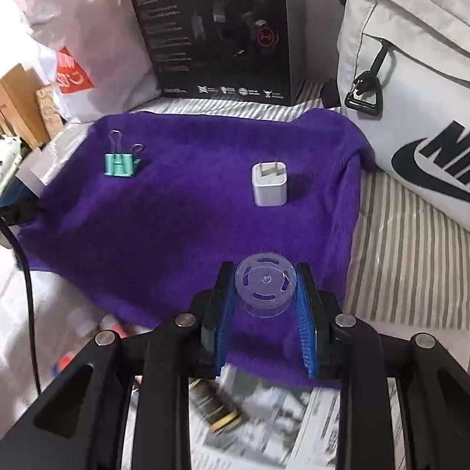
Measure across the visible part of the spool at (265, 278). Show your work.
Physical span ≈ 3.0 cm
Opposite edges: (265, 252), (265, 317)
Apparent span = 317 - 252 = 65 px
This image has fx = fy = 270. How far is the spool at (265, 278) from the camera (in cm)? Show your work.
Distance = focal length · physical span / apparent span = 270 · 3.0 / 65 = 12.5 cm
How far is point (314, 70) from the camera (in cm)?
36.6
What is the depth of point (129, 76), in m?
0.329
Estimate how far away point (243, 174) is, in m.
0.261
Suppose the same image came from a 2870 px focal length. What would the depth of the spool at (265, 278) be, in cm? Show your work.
Distance = focal length · physical span / apparent span = 2870 · 3.0 / 65 = 132.5 cm
